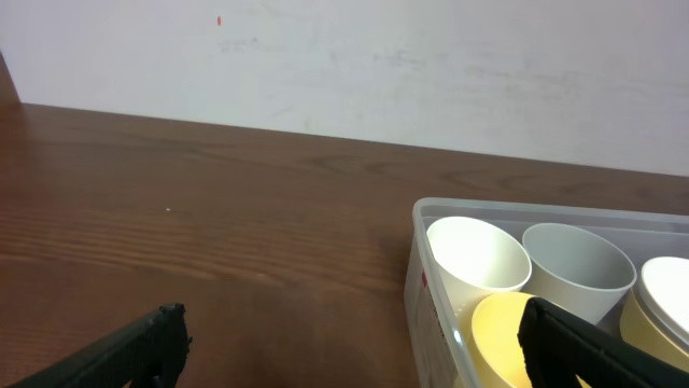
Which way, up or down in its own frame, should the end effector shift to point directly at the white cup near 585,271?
down

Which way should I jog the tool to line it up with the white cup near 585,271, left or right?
right

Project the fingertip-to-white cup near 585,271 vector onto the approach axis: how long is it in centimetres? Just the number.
15.4

